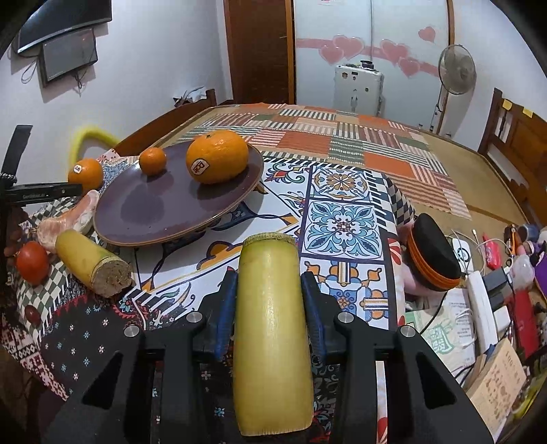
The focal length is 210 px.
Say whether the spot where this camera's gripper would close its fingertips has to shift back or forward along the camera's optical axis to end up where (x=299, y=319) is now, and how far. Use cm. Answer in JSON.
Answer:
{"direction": "back", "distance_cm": 3.8}

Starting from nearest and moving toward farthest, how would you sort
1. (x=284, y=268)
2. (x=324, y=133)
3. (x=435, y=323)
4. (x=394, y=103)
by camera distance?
(x=284, y=268)
(x=435, y=323)
(x=324, y=133)
(x=394, y=103)

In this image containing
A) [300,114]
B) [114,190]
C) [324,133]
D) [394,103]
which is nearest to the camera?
[114,190]

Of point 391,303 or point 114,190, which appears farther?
point 114,190

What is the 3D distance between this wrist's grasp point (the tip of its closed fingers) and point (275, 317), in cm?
4.1

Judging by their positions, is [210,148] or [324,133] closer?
[210,148]

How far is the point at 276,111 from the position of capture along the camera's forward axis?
3.310 feet

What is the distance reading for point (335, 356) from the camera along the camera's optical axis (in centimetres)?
6.3

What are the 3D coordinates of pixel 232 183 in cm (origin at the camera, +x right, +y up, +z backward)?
(-3.4, 4.2, -19.9)

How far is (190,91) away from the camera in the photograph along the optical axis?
5.068 ft

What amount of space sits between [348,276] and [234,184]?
131 millimetres

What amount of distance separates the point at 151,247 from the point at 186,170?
11.4 centimetres

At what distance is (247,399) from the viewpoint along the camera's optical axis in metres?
0.062

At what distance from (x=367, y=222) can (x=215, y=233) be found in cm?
13.2

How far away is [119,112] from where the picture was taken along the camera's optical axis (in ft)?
3.494

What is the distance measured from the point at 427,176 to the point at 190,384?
80.0 cm

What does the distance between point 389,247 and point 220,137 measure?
17.6 centimetres

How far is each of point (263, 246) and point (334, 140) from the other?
74.5 centimetres

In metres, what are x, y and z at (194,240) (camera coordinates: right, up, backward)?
(-0.060, -0.012, -0.168)

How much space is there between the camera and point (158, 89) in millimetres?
1351

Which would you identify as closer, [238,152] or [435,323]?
[238,152]

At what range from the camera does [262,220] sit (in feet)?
0.597

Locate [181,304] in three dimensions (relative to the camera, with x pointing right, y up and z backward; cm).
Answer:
(-5.9, -5.3, -12.9)

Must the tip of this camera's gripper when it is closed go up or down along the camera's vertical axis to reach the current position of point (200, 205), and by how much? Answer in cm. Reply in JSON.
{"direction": "up", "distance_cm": 5.5}

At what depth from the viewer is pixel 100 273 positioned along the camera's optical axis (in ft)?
0.361

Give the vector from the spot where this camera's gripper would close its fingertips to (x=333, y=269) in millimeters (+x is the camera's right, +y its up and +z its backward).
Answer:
(46, 6, -14)

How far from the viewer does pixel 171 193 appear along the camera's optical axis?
0.681 ft
